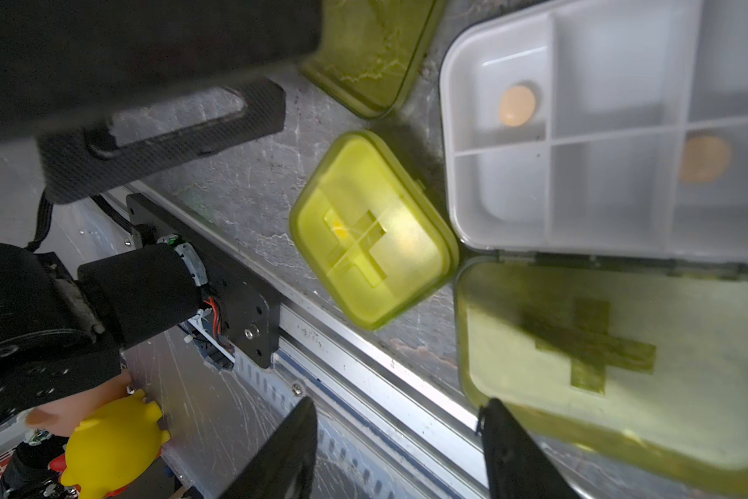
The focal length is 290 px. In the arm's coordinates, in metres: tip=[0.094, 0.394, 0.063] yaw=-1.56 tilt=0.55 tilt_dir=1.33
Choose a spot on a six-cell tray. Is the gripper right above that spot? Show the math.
Six-cell tray: pixel (612, 71)
Going straight down, the gripper lands at: (460, 330)
Offset right in the picture ~ 0.040 m
Offset up in the picture ~ 0.095 m
Picture right, in the arm's axes = (cos(yaw), sin(yaw)) = (cos(-1.56), sin(-1.56)) = (0.011, -1.000)
Picture up, in the arm's axes = (-sin(yaw), cos(yaw)) = (1.000, 0.011)
Move = offset right * picture right + offset up * picture up = 0.040 * (0.011, -1.000) + 0.095 * (1.000, 0.011) = (0.095, -0.039) m
Goal = tip + move = (0.094, 0.394) + (0.095, -0.039) = (0.189, 0.355) m
Length of the move = sqrt(0.095**2 + (-0.039)**2) = 0.103 m
Lined up (within 0.02 m)? 0.103 >= 0.02, so no
